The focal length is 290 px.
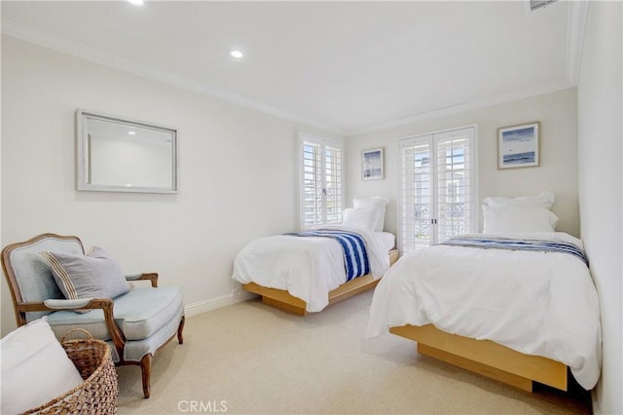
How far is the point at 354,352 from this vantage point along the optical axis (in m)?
2.31

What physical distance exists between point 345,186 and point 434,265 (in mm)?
3415

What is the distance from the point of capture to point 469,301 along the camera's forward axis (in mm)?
1807

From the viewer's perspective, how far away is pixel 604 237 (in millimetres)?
1282

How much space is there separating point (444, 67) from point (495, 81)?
78 cm

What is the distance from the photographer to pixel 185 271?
10.2ft

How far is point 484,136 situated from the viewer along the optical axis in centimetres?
383

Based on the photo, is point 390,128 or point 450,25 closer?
point 450,25

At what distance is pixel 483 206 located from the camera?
12.0 feet

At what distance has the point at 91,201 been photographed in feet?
8.28

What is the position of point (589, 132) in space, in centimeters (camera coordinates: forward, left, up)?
(202, -191, 52)

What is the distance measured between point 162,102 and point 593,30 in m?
3.42

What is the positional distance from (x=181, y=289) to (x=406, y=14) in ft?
8.95

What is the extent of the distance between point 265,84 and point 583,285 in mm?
3158

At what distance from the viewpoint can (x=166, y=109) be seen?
3.03 metres

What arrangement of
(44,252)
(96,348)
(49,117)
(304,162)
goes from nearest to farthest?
(96,348)
(44,252)
(49,117)
(304,162)

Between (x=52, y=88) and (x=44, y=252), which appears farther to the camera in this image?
(x=52, y=88)

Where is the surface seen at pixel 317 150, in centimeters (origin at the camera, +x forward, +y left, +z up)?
(475, -10, 92)

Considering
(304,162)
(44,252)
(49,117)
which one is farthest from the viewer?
(304,162)

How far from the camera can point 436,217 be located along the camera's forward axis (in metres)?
4.20

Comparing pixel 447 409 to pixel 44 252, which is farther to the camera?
pixel 44 252

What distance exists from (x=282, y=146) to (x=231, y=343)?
2.68 metres

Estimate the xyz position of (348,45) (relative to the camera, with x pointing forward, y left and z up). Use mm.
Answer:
(2479, -317, 1372)
